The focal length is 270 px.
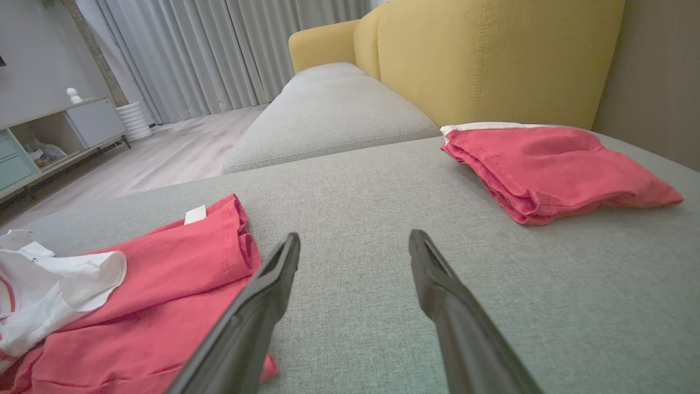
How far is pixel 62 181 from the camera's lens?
2.06 metres

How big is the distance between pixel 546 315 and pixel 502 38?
0.52 m

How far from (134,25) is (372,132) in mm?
3881

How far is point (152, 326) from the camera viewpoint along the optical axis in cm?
18.8

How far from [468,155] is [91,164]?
324.9 centimetres

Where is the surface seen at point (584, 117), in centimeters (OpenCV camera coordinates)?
(50.5, -21.8, 56.4)

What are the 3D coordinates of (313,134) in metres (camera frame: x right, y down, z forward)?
(-0.089, -0.201, 0.643)

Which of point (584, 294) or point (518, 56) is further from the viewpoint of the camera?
point (518, 56)

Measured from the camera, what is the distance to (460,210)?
253mm

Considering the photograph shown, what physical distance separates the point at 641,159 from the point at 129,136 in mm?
3671

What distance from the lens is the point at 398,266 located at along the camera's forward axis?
209mm

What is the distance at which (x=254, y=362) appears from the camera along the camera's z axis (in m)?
0.07

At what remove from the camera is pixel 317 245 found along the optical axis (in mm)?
239

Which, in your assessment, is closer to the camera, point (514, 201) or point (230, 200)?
point (514, 201)

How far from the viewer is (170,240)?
0.25m

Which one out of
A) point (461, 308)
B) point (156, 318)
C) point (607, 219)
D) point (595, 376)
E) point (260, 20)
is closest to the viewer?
point (461, 308)

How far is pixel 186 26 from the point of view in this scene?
294.4cm

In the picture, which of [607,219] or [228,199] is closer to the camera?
[607,219]

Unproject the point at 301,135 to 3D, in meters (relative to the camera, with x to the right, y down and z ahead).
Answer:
(-0.119, -0.200, 0.649)

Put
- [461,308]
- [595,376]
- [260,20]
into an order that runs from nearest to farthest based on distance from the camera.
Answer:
[461,308], [595,376], [260,20]

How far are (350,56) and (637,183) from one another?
8.847ft

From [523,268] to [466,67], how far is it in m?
0.49

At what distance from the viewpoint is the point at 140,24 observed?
288.1 cm
